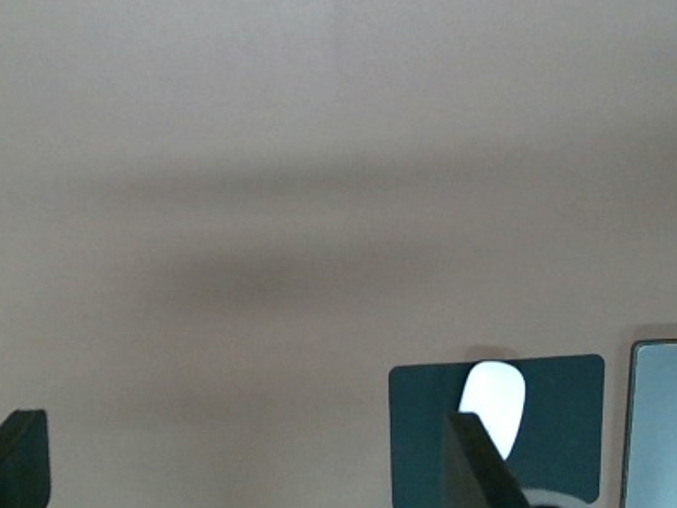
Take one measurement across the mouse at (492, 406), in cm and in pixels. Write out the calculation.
Real size ≈ 6.0 cm
Edge pixels: (462, 399), (522, 414)
Size in pixels = √((522 - 462)² + (414 - 399)²) = 62 px
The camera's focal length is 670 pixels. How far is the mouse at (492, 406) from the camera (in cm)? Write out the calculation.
Depth = focal length × real size / size in pixels = 670 × 6.0 / 62 = 64.8 cm
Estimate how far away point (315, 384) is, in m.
0.639
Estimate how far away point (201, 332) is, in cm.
62.8
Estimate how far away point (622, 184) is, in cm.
60.0
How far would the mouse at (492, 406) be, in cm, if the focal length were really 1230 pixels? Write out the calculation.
Depth = focal length × real size / size in pixels = 1230 × 6.0 / 62 = 119.0 cm
